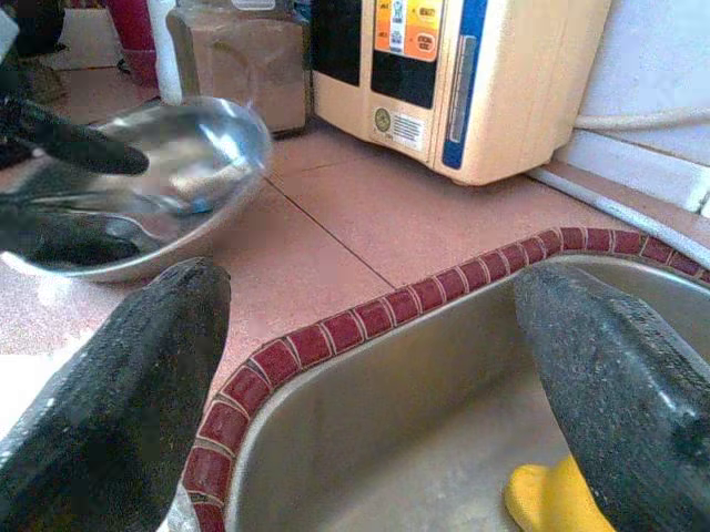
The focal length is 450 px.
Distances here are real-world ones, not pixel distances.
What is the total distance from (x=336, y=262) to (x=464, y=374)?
0.125 m

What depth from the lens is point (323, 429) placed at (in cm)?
24.2

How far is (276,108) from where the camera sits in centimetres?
42.9

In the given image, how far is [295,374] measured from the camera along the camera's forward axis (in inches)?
8.50

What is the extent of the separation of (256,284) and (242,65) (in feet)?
0.778

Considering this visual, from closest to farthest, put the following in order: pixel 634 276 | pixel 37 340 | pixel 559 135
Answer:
1. pixel 37 340
2. pixel 634 276
3. pixel 559 135

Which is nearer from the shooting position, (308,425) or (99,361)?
(99,361)

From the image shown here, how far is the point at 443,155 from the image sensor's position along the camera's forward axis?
33.2 cm

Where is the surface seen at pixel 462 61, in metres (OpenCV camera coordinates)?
(0.074, -0.133, 0.294)

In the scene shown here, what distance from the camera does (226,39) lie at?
379 mm

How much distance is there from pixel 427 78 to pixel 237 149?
0.147 metres

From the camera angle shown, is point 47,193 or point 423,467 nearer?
point 47,193

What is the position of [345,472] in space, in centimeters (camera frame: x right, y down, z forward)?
(-0.4, 13.9, 28.2)

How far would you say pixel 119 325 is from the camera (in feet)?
0.224

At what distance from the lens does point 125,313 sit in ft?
0.233

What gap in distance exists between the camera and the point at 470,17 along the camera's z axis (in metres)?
0.279

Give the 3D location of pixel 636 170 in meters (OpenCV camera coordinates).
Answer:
(0.246, -0.077, 0.376)

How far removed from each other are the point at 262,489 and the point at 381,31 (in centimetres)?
32.4

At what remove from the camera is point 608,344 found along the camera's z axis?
6.8 cm

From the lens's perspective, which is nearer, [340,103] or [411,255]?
[411,255]

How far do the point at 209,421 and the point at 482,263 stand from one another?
0.190m

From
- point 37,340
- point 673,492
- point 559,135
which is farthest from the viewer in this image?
point 559,135
